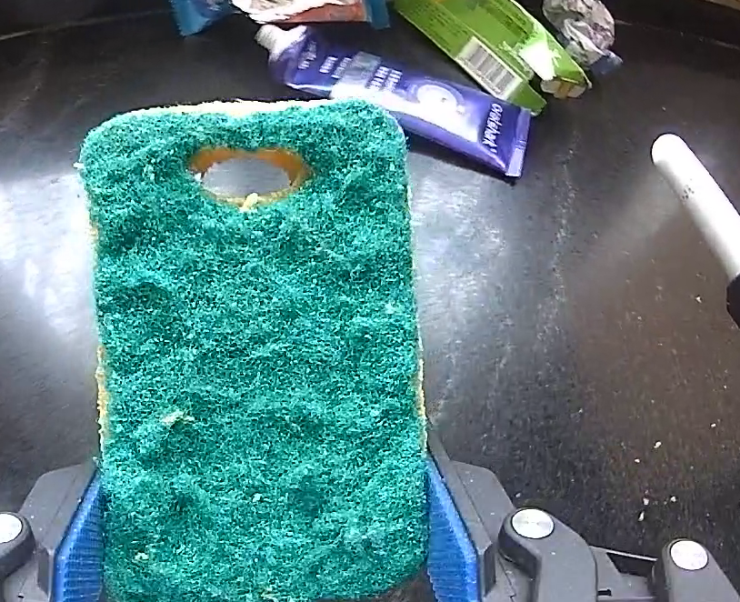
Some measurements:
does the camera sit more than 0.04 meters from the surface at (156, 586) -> yes
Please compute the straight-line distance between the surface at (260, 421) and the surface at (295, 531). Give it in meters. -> 0.020 meters
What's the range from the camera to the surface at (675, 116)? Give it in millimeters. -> 320 millimeters
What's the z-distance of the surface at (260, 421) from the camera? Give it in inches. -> 3.6 inches
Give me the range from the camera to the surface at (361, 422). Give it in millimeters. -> 96 millimeters
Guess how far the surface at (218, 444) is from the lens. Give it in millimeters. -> 89 millimeters
